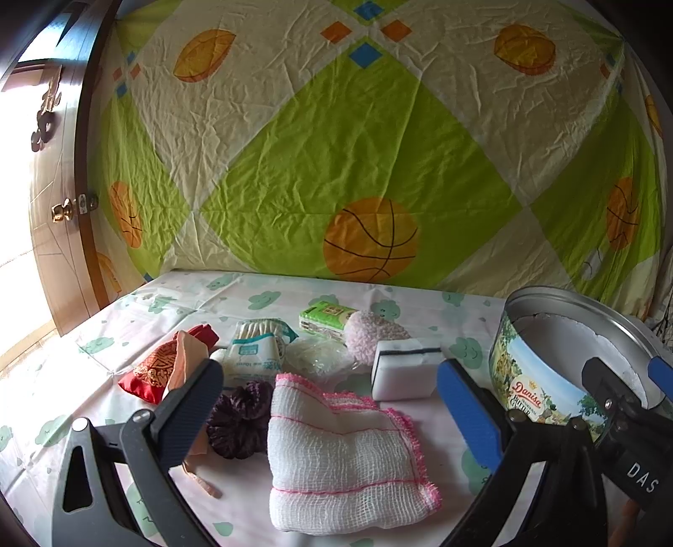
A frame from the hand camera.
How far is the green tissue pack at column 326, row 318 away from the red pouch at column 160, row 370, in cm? 19 cm
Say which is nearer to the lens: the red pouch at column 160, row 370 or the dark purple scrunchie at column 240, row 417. the dark purple scrunchie
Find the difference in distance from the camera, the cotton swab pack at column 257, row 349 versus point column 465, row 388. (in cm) 14 cm
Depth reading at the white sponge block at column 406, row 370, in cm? 18 cm
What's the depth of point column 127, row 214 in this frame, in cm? 45 cm
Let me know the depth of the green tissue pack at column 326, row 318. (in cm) 29 cm
